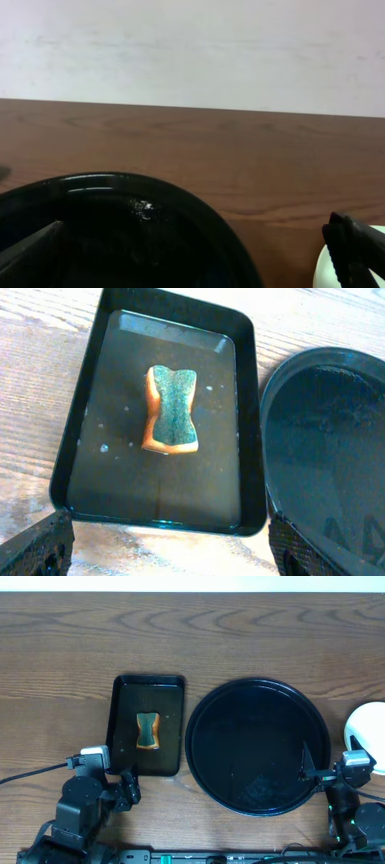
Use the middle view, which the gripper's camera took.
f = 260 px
the smaller rectangular black tray @ column 85, row 423 fingertip range ... 19.1 centimeters
